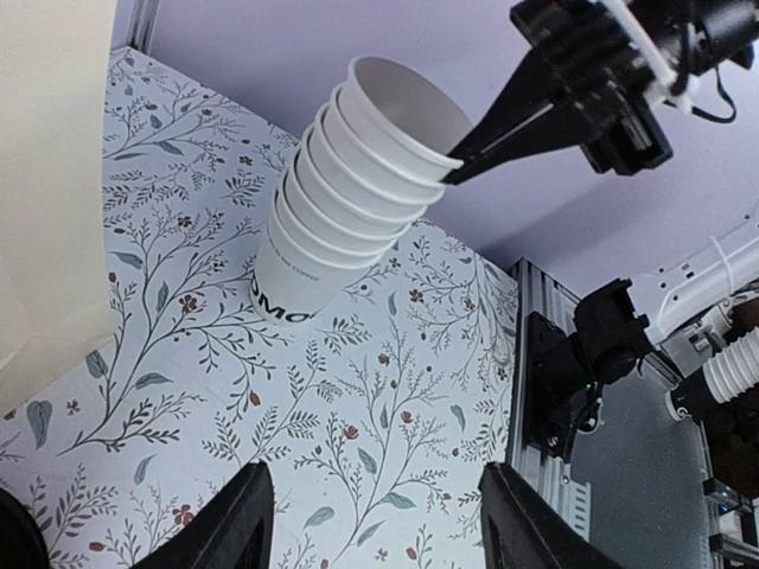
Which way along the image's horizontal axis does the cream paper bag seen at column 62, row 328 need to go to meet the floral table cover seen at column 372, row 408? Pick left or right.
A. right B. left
A. right
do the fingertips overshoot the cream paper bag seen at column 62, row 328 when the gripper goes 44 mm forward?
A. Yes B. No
B. No
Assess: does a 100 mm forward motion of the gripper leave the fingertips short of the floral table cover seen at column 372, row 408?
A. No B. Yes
B. Yes
